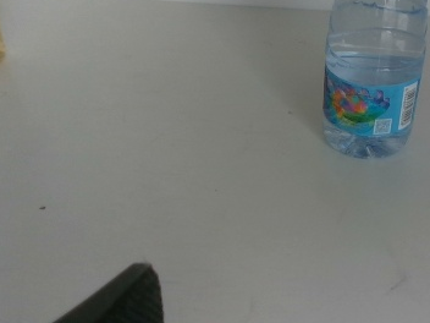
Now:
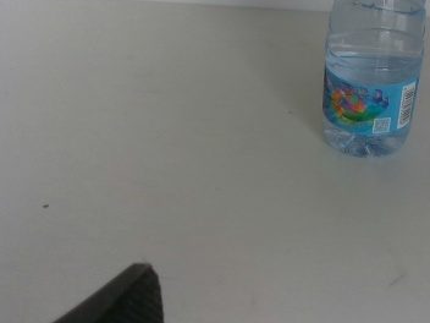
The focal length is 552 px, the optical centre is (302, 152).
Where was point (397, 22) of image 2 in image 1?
[399, 22]
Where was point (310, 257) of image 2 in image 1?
[310, 260]
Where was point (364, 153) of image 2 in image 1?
[365, 154]
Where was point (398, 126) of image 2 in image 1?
[400, 127]
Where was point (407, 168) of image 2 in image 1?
[408, 169]
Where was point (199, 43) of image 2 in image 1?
[199, 42]
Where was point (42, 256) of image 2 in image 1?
[38, 258]
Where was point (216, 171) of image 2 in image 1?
[215, 172]
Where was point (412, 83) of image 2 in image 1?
[413, 84]
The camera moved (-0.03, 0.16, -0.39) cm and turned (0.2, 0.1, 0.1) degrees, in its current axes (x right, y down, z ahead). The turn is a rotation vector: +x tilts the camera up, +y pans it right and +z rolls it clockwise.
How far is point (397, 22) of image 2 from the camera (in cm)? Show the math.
In image 1: (399, 22)
Lens distortion: small
With the camera's turn undone = (399, 22) rotated by (-0.2, -0.1, -0.1) degrees = (398, 24)
Shift in y = 24 - 22 = 2 px, too small to triangulate
Depth ≈ 33.8 cm
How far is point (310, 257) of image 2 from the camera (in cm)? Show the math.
In image 1: (310, 260)
Lens distortion: small
With the camera's turn undone = (310, 260) rotated by (-0.2, -0.1, -0.1) degrees = (309, 262)
Shift in y = 262 - 257 = 5 px, too small to triangulate
Depth ≈ 31.4 cm
